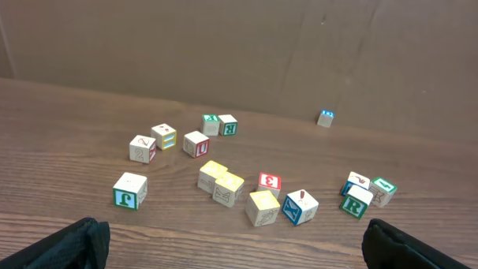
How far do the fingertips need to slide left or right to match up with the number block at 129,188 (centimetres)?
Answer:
11.3 cm left.
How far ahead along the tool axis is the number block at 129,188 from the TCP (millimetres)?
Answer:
Approx. 174 mm.
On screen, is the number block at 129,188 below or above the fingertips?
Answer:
Above.
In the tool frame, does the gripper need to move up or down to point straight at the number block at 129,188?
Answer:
Down.
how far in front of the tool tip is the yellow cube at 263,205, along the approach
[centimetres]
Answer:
Approx. 17.4 cm.
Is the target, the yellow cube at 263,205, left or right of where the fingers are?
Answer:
Right.
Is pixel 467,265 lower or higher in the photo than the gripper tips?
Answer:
Lower.
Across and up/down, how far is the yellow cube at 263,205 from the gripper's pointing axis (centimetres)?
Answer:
4.5 cm right, 13.2 cm down.
